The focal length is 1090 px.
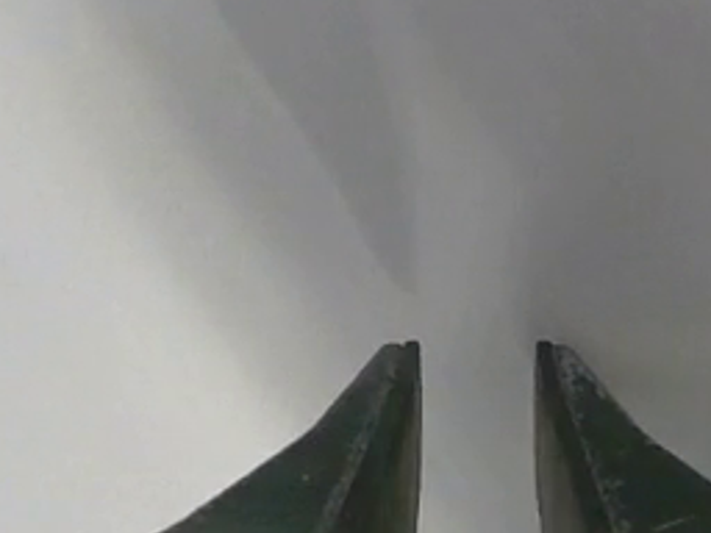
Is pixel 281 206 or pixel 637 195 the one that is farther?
pixel 281 206

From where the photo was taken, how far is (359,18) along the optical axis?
0.154 metres

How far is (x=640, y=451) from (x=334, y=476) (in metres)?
0.028

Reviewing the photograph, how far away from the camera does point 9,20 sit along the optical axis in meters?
0.193

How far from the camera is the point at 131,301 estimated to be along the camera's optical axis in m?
0.208

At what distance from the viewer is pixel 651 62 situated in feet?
0.434

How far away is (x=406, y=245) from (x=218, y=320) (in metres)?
0.047

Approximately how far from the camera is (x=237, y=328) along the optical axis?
19.7 centimetres

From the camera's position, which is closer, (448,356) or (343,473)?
(343,473)

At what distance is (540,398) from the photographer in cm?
12.6

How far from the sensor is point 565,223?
0.149 meters

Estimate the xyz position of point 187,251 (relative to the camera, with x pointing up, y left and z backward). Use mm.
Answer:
(3, 29, -196)

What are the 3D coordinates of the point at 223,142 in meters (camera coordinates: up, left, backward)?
(0.020, 0.021, -0.180)

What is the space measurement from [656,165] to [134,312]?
10.9 cm

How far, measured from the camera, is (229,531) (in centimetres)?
8.6

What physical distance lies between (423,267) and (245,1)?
4.8 centimetres

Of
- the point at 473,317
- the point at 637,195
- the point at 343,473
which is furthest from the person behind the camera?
the point at 473,317

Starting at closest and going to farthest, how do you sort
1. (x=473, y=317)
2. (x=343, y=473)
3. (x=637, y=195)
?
(x=343, y=473) → (x=637, y=195) → (x=473, y=317)

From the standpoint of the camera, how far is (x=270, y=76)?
6.62 inches

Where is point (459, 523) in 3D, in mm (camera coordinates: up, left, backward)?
(-42, -17, -183)

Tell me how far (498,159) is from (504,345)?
0.029m

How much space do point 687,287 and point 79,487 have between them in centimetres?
14.7
